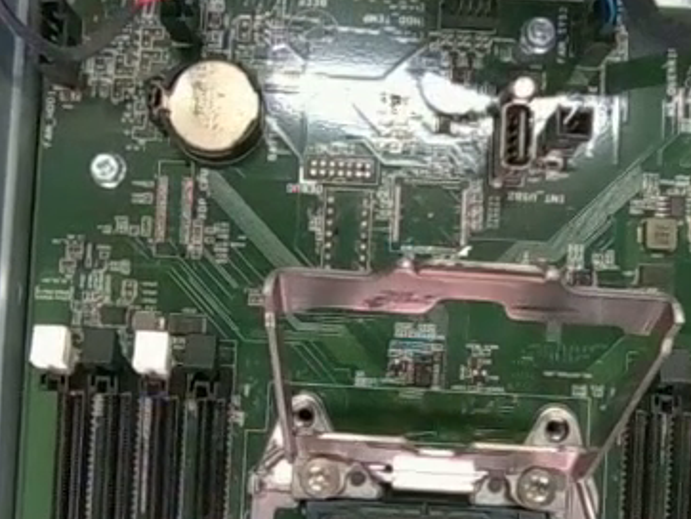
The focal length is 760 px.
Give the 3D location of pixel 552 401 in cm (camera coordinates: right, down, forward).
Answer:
(4.6, 3.2, 16.5)

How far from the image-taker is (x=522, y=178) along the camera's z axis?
0.551ft

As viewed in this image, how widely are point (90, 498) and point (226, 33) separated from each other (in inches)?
4.27

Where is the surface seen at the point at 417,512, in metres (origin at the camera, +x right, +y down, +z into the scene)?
(0.015, 0.054, 0.157)

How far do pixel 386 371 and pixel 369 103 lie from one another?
60mm

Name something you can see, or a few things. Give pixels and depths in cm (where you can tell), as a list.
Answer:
- raised metal load plate (470, 311)
- coin battery (209, 105): 17.0 cm

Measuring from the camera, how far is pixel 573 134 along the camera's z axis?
16.7cm

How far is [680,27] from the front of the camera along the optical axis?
16.1 centimetres

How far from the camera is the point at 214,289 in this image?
0.171m

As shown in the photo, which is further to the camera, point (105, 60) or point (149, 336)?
point (105, 60)

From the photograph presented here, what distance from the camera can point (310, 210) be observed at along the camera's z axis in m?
0.172

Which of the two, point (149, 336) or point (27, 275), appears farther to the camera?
point (27, 275)

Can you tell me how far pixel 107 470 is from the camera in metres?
0.164

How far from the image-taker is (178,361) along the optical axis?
15.9 cm

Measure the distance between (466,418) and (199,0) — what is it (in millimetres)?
110

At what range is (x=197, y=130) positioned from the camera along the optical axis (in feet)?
0.557

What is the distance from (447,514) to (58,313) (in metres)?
0.097
